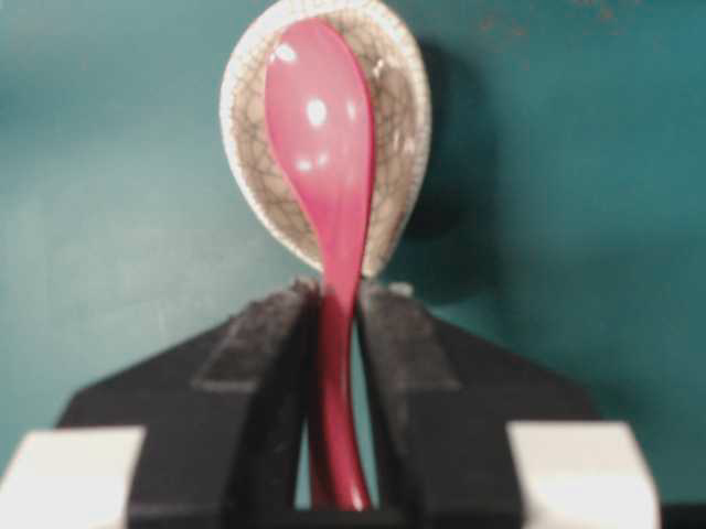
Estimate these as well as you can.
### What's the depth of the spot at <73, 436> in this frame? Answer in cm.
8 cm

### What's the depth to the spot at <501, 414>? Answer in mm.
81 mm

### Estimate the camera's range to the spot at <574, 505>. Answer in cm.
7 cm

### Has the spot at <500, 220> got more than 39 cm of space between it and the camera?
no

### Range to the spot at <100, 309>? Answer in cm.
25 cm

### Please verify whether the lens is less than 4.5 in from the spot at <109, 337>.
no

